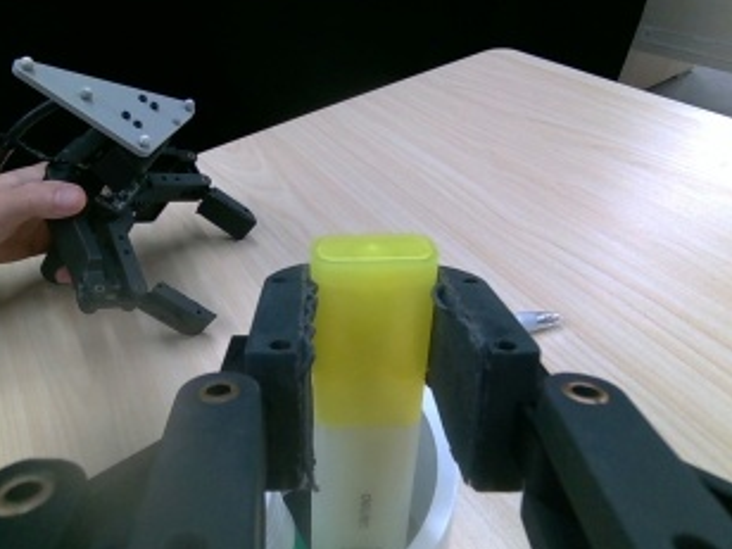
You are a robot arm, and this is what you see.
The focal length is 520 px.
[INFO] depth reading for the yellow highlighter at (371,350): 9.7 cm.
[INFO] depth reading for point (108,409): 27.6 cm.
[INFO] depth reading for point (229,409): 6.4 cm.
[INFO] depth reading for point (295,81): 89.3 cm.
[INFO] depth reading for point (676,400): 25.7 cm.
